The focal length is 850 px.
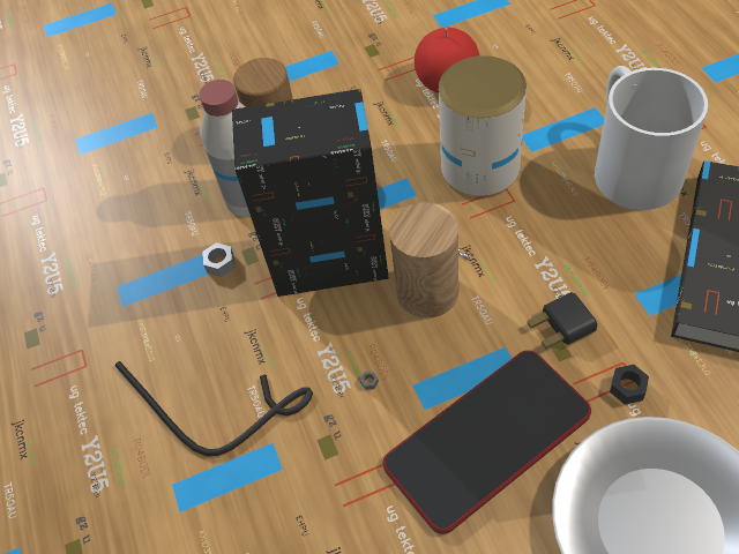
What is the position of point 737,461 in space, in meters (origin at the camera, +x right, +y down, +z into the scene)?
(0.263, 0.132, 0.605)

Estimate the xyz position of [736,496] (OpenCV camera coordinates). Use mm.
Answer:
(259, 156, 599)

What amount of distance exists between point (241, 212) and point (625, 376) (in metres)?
0.373

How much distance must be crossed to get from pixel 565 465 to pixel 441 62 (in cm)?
40.8

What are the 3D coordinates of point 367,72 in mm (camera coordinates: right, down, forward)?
(-2, -217, 896)

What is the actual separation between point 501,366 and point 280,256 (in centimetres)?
20.1

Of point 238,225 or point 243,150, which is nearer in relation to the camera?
point 243,150

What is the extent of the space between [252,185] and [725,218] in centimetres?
40.1

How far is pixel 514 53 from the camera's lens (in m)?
0.891

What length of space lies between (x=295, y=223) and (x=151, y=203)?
0.722 feet

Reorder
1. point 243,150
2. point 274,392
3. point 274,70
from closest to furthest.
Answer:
point 243,150
point 274,392
point 274,70

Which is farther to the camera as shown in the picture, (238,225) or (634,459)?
(238,225)

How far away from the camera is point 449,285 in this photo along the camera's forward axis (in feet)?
2.267

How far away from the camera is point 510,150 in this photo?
74.4 cm

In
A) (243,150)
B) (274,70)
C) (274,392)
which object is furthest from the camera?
(274,70)

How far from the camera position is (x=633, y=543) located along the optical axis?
0.595 m

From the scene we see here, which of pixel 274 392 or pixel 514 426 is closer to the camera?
pixel 514 426

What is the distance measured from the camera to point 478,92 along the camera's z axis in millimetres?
709

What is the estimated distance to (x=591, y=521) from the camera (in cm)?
60.3

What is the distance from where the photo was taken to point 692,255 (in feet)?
2.301

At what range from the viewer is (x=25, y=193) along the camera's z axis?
843 millimetres

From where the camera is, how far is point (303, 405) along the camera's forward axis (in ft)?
2.224

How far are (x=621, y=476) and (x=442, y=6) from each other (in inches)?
22.12
